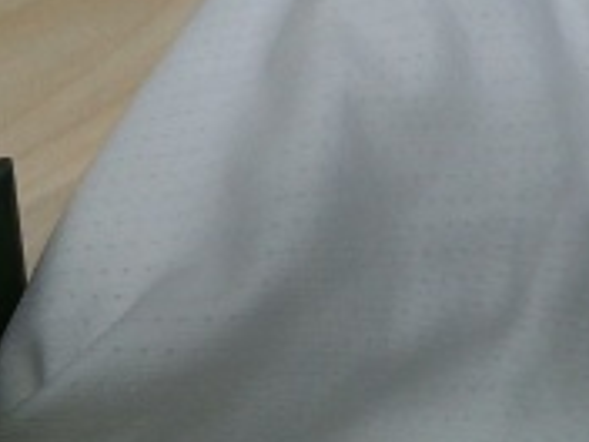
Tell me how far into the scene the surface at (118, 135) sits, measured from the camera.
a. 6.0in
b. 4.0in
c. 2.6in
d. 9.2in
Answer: b
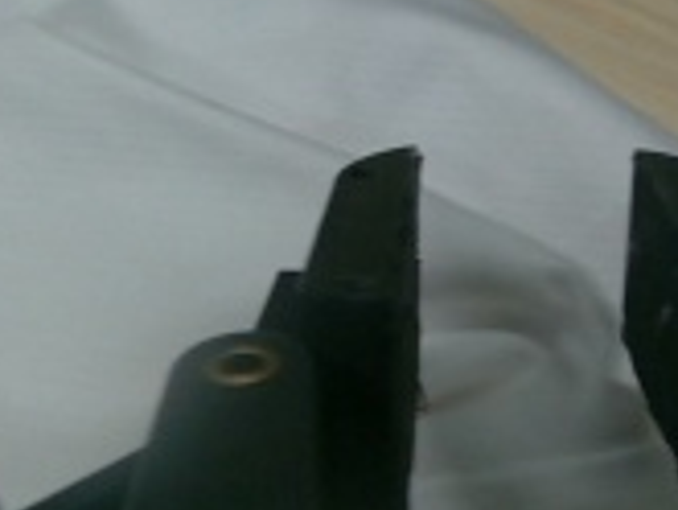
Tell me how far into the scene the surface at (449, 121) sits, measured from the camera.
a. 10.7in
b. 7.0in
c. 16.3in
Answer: b
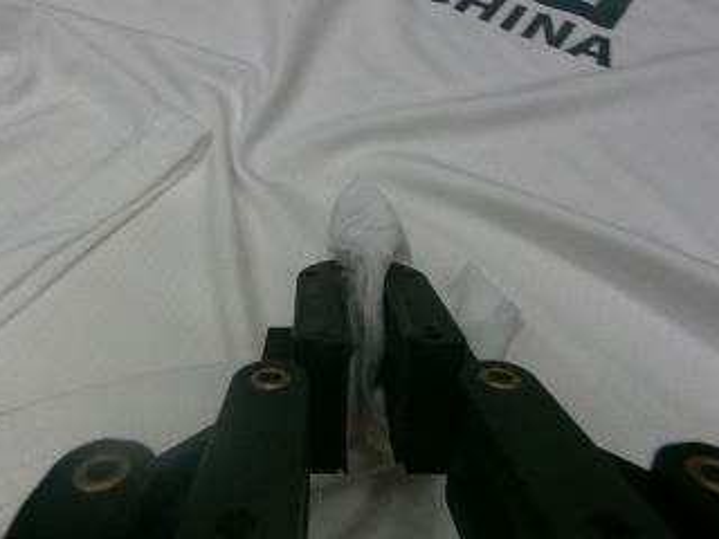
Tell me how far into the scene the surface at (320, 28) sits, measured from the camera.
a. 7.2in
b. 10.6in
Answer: a
